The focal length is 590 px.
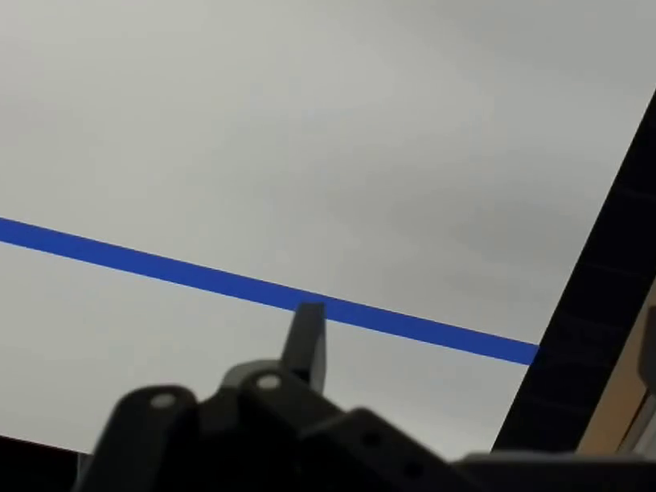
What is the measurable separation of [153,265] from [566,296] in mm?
375

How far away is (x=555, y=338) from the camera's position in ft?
1.788

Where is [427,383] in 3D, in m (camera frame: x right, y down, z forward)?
(0.096, 0.133, 0.559)

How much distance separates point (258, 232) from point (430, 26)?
0.215 m

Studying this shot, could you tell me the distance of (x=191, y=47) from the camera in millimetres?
445

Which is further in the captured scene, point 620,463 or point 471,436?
point 471,436

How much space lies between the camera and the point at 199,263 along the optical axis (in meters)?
0.528

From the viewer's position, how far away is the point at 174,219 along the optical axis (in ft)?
1.678

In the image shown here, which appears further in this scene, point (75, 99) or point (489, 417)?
point (489, 417)

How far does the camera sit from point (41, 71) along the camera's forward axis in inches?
18.41

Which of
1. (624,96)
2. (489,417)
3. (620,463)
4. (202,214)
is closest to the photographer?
(620,463)

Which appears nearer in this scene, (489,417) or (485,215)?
(485,215)

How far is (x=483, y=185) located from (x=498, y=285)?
95 mm

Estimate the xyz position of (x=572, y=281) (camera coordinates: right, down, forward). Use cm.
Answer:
(22.3, 3.3, 52.3)

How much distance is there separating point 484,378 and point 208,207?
29.7 centimetres

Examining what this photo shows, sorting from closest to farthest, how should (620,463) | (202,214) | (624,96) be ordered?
(620,463) → (624,96) → (202,214)

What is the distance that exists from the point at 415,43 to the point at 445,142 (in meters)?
0.077

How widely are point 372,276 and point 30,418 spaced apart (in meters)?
0.403

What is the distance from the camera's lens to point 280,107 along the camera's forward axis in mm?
457

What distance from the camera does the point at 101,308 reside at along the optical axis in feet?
1.847

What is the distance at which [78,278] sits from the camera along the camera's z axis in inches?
21.68

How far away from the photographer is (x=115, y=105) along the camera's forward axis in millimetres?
472

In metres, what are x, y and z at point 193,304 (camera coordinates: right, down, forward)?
(-0.123, 0.054, 0.549)
